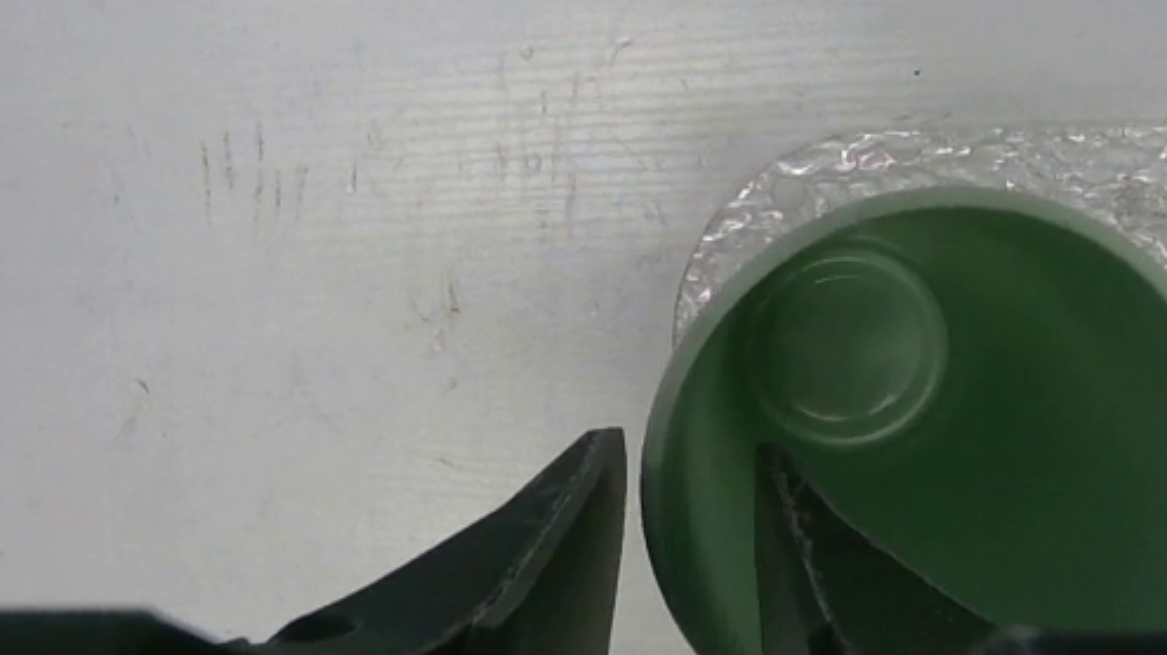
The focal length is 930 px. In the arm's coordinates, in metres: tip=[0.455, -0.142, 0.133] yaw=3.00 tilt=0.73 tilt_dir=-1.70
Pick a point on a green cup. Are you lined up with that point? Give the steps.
Green cup: at (996, 387)
Where the gripper would land if lowered vertically: (685, 458)
Offset right in the picture ≈ 0.068 m
Offset up in the picture ≈ 0.001 m
Picture right, in the arm's axes = (cos(yaw), sin(yaw)) = (cos(3.00), sin(3.00)) = (-0.990, 0.141)
Picture up, in the arm's axes = (-sin(yaw), cos(yaw)) = (-0.141, -0.990)
Move = offset right × picture right + offset up × picture up = 0.068 × (-0.990, 0.141) + 0.001 × (-0.141, -0.990) = (-0.067, 0.009) m
Goal = tip + move = (0.455, -0.142) + (-0.067, 0.009) = (0.388, -0.133) m
Length of the move = √((-0.067)² + 0.009²) = 0.068 m
Lined up (within 0.02 m)? 0.068 ≥ 0.02, so no
